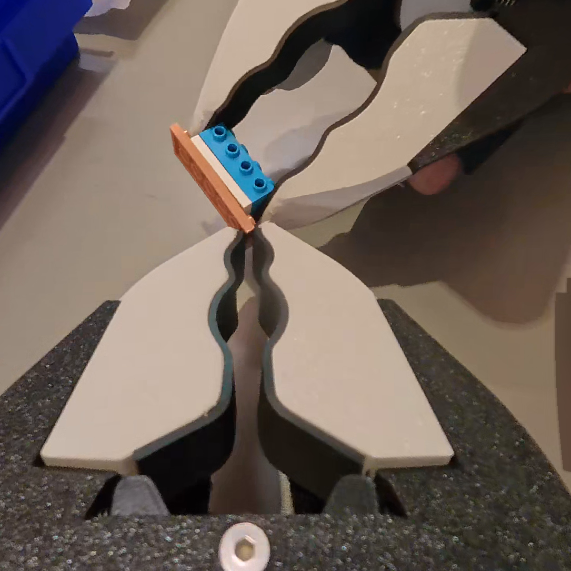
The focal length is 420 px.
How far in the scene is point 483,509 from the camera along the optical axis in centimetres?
6.2

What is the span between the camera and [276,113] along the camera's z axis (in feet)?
0.71

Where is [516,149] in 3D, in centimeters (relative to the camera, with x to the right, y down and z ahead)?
(10.4, -6.3, 20.1)

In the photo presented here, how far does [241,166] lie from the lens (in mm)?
139

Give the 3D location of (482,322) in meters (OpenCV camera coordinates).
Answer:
(0.073, 0.013, 0.168)

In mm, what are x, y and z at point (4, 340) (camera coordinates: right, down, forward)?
(-118, 23, 168)

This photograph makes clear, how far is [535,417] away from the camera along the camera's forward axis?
15.4 centimetres

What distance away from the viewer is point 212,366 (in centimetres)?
7.9

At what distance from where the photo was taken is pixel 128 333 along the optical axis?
0.09 m

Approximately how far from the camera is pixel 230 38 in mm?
135

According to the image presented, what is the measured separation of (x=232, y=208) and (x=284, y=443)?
8.3cm

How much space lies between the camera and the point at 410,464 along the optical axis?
6.7 centimetres

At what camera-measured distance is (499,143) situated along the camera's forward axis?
0.447ft
